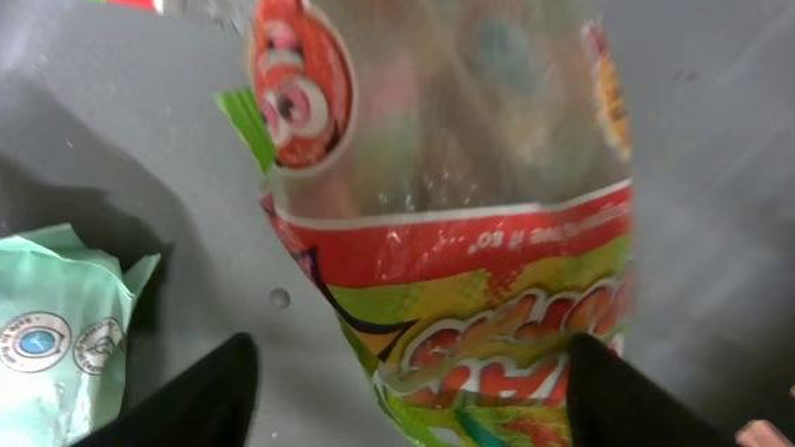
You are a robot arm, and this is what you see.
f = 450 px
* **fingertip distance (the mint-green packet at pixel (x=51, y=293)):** 95 mm
